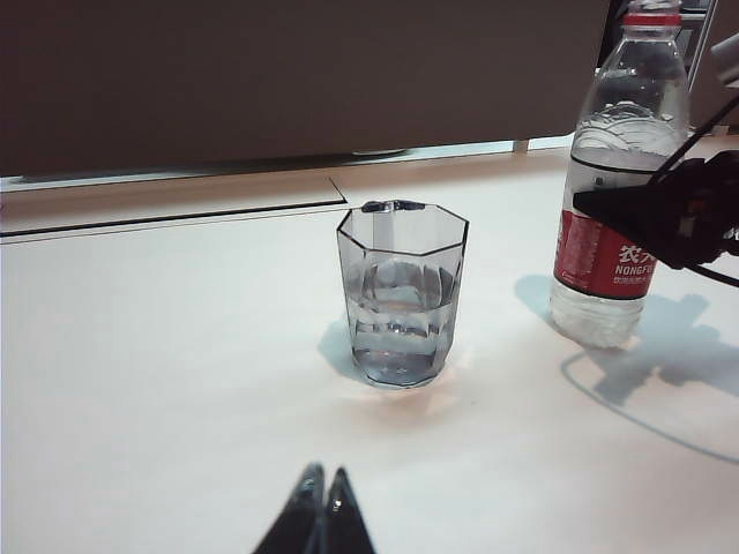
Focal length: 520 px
The gripper tips — how far from the faceted grey mug near (401, 300) (inches)? Format: JSON
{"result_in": 8.4}
wrist camera vertical offset from the gripper axis to the bottle near (618, 127)
Use inches. Format: JSON Count up as positive.
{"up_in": 0.2}
Would the gripper have to move left or right to meet the bottle near (618, 127)? Format: JSON
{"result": "right"}
How far is the bottle near (618, 127) from me, looking through this camera (inches)? Format: JSON
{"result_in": 12.5}
